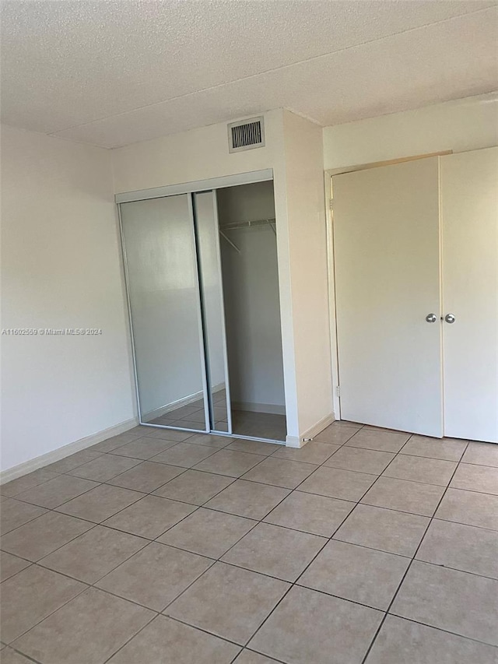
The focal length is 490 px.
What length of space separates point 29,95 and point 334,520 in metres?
3.14

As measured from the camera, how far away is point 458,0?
2.23 meters

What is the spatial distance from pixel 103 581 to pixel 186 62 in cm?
272

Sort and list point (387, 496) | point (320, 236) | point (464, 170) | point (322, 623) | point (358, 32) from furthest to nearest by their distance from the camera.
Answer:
point (320, 236) > point (464, 170) > point (387, 496) > point (358, 32) > point (322, 623)

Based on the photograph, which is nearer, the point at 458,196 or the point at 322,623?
the point at 322,623

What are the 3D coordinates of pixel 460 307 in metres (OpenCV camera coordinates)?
(1.59, -0.19, 3.69)

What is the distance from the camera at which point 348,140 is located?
4098mm

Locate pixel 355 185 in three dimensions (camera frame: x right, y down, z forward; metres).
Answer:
(0.87, -1.20, 4.04)

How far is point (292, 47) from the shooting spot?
2.60m

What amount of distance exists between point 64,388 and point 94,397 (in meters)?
0.34

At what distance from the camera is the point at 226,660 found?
1.83 metres

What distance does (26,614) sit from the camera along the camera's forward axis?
2.17 meters

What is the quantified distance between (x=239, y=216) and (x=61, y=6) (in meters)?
2.68

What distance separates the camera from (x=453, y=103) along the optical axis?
3619 mm

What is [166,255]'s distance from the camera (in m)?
4.39

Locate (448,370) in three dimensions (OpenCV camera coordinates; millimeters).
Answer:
(1545, 301, 3803)

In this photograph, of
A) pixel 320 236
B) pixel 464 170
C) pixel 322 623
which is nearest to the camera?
pixel 322 623

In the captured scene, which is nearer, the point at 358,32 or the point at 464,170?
the point at 358,32

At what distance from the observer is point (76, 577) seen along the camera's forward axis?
2.40 metres

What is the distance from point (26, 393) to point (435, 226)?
3.32 meters

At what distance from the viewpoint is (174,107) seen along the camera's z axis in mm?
3414

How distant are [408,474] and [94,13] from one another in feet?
10.3
